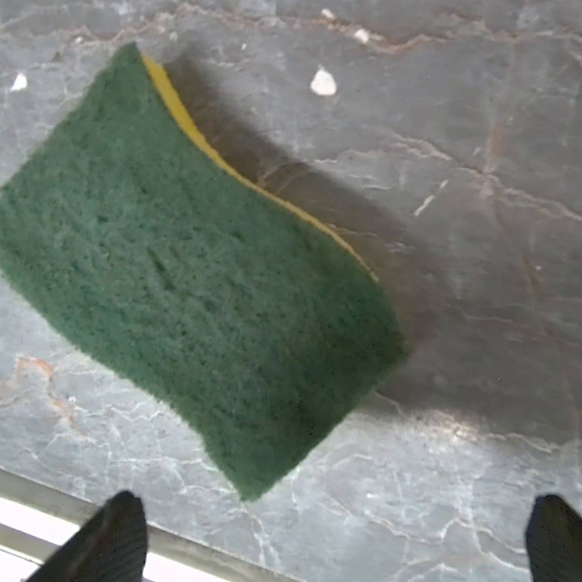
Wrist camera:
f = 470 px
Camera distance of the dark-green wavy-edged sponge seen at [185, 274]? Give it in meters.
0.130 m or so.

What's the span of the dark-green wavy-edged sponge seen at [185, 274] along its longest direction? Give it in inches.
Around 4.3 in long.

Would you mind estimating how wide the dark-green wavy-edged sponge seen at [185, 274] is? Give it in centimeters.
Around 6.5 cm, I'd say.

